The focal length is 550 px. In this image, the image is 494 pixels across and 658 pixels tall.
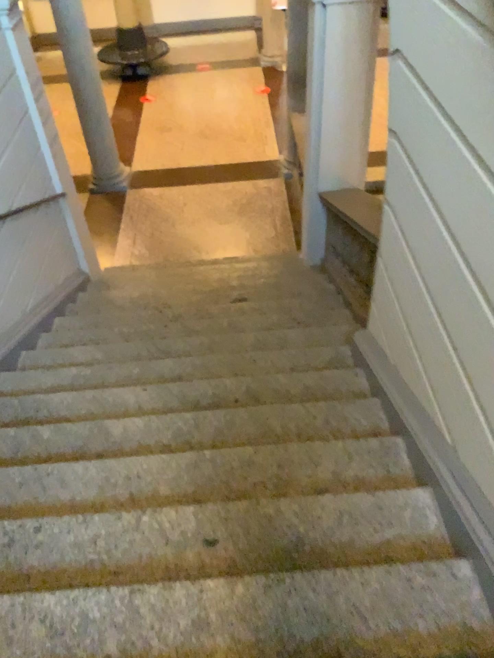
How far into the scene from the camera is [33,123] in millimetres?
4074

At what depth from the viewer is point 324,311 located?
4293mm

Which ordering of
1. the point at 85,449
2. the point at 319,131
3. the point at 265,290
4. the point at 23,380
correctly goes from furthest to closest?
1. the point at 265,290
2. the point at 319,131
3. the point at 23,380
4. the point at 85,449

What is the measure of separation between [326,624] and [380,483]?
697mm

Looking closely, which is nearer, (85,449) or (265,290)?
(85,449)

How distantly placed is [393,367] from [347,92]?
2577 mm

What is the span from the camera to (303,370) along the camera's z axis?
10.7 ft

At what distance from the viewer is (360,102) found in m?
4.41

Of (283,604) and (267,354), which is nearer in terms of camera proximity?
(283,604)

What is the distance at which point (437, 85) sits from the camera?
1.89 m

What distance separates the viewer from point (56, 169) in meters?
4.52

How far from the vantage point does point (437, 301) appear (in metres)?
2.04

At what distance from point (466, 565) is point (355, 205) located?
2873mm

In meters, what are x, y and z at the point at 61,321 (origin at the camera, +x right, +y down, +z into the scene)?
(-1.47, -0.01, 4.41)

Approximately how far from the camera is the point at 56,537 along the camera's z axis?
1996mm

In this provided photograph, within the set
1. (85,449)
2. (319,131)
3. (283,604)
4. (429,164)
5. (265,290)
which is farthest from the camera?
(265,290)

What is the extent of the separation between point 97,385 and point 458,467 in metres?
2.09

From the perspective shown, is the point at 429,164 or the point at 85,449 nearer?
the point at 429,164

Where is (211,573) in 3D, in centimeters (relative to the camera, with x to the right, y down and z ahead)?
(-12, 84, 185)

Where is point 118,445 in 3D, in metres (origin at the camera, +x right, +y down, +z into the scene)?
(-0.60, 0.58, 2.61)

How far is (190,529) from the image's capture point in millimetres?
1979

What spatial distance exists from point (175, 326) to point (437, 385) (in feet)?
7.86

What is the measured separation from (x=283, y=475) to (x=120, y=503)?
661 mm
